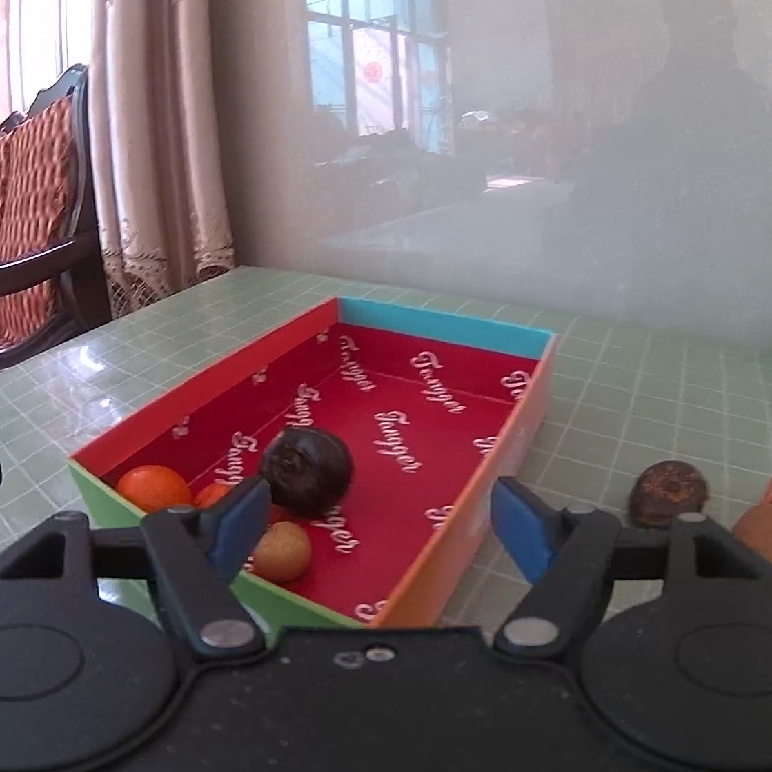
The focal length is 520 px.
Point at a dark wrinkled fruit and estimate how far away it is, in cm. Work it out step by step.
Position in the image: (307, 467)
Edges: (267, 448), (346, 492)
Size in pixels = √((346 - 267)² + (492 - 448)²) = 90 px
Real size ≈ 4.4 cm
Depth = focal length · real size / size in pixels = 520 · 4.4 / 90 = 25.4 cm
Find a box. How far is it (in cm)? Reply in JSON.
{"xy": [437, 401], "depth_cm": 35.2}
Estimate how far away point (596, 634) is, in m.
0.05
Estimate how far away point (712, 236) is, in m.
0.41
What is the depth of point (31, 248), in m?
0.82
